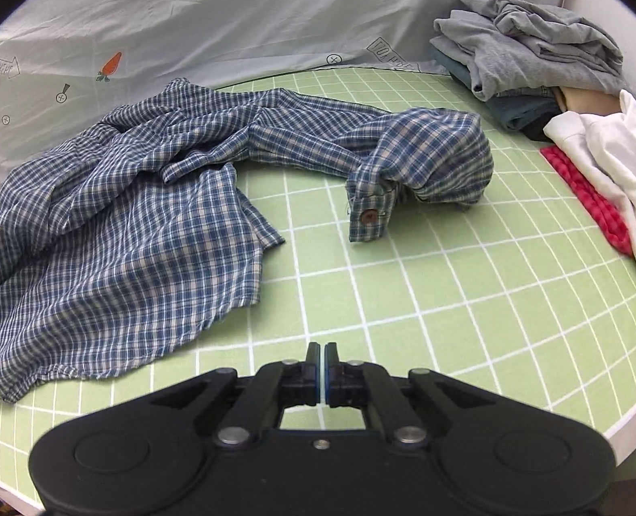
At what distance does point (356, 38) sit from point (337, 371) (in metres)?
0.587

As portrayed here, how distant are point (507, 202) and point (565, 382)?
0.177 meters

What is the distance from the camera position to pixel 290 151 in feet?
0.932

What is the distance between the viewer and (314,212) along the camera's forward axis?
0.831 feet

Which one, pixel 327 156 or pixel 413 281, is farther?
pixel 327 156

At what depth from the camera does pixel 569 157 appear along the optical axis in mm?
261

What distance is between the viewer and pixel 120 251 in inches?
9.38

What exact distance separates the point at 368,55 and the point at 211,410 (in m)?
0.613

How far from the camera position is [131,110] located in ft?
1.178

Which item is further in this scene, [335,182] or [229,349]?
[335,182]

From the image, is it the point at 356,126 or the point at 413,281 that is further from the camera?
the point at 356,126

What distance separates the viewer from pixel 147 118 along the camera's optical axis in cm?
36.9

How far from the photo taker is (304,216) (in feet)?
0.825

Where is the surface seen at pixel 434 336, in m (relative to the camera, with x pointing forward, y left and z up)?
(0.179, -0.075, -0.050)

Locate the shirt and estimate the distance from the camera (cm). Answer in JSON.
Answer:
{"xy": [128, 220], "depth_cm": 25.3}

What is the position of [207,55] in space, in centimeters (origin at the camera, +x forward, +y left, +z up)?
(45.4, 21.3, 39.3)

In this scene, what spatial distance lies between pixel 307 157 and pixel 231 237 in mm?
120

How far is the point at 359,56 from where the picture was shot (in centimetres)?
48.3
